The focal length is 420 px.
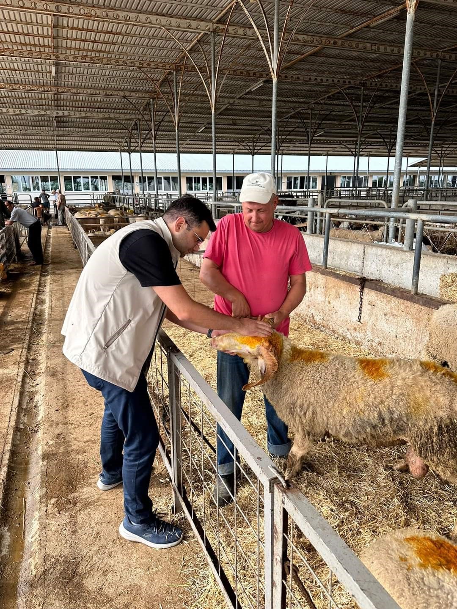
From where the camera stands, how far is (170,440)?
10.3ft

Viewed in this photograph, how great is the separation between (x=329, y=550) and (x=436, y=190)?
22.1 meters

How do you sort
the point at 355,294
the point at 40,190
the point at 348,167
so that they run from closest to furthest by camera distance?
the point at 355,294, the point at 40,190, the point at 348,167

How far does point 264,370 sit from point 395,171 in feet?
17.5

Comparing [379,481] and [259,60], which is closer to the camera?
[379,481]

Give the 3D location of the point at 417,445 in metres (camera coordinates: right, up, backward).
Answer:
(1.19, -0.89, -2.65)

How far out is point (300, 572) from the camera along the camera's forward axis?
7.51 feet

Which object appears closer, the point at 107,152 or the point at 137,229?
the point at 137,229

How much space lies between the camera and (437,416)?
8.32 ft

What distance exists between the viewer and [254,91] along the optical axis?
19.1m

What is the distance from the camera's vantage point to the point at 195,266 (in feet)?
36.7

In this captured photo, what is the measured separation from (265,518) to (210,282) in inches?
63.2

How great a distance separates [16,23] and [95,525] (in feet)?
43.4

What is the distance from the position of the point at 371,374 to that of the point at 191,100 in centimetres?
2074

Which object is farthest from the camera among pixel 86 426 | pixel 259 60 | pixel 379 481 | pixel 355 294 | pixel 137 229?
pixel 259 60

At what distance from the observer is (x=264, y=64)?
14914mm

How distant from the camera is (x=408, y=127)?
2936 centimetres

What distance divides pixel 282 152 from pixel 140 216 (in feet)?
57.4

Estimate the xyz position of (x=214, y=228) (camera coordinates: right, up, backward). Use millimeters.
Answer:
(-77, 426, -2352)

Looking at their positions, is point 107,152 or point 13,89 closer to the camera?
point 13,89

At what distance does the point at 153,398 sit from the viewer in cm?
392

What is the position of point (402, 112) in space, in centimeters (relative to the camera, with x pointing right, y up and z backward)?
(265, 293, -643)

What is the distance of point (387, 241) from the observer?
7301 millimetres
